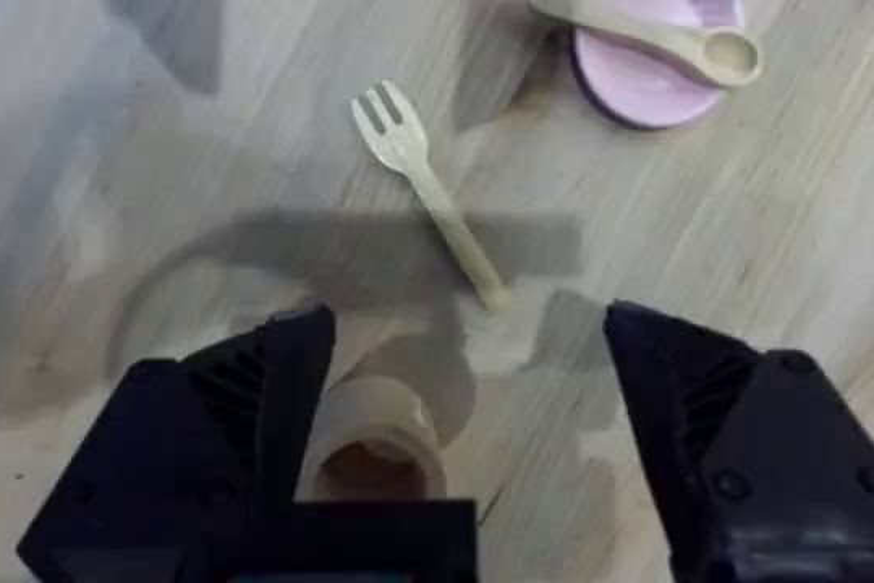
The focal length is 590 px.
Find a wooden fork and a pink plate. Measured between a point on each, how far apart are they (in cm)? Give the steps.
Wooden fork: at (397, 144), depth: about 26.0 cm
Pink plate: at (641, 89), depth: about 26.4 cm
Difference across the image: about 11.1 cm
Depth difference = 26.4 - 26.0 = 0.4 cm
Distance = sqrt(difference across the image^2 + depth difference^2) = sqrt(11.1^2 + 0.4^2) = 11.1 cm
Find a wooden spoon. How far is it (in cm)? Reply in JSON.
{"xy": [716, 51], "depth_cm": 25.9}
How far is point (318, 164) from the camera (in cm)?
25.8
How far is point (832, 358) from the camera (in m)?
0.31
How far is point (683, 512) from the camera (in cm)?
14.2
